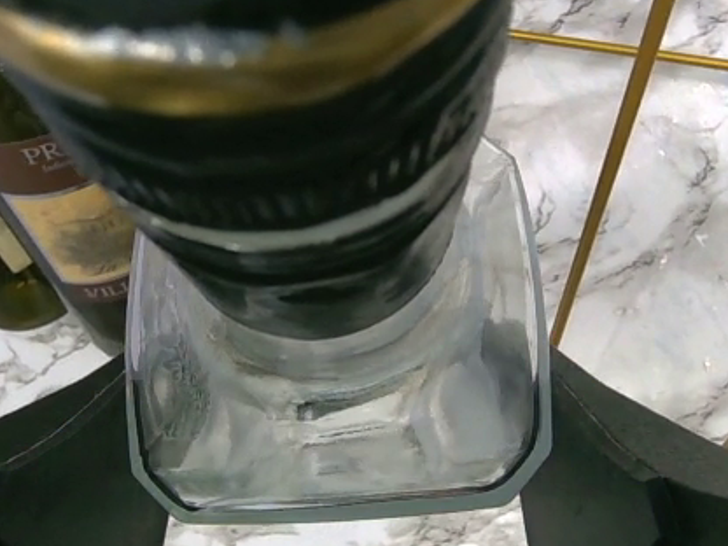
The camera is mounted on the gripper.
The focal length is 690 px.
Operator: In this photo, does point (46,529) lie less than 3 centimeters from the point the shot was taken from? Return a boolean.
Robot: False
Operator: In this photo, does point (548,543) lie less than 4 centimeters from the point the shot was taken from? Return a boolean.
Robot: False
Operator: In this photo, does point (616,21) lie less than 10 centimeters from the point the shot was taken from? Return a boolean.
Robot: False
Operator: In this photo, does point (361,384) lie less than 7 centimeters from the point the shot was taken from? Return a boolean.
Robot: False
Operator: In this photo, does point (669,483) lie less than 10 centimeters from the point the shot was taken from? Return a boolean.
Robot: True
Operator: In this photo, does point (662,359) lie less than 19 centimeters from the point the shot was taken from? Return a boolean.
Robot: False
